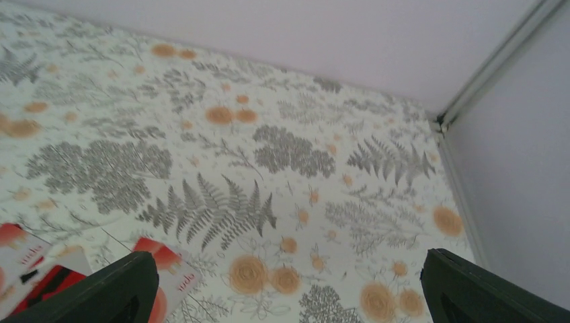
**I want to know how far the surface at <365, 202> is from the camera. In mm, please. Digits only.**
397

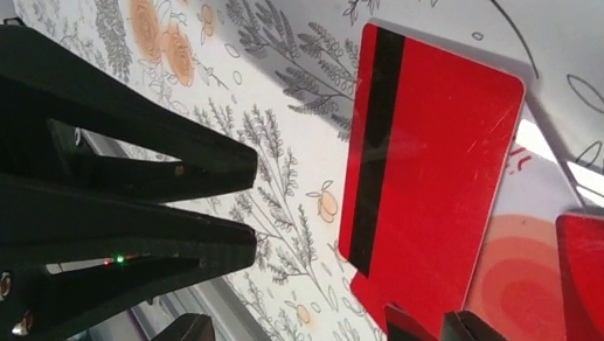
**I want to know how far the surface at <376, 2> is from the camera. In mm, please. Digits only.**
140

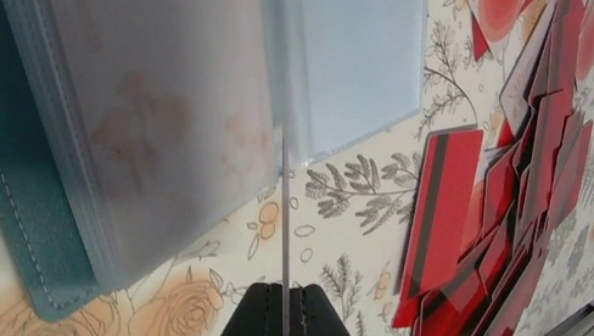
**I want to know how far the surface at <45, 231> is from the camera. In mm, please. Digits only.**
112

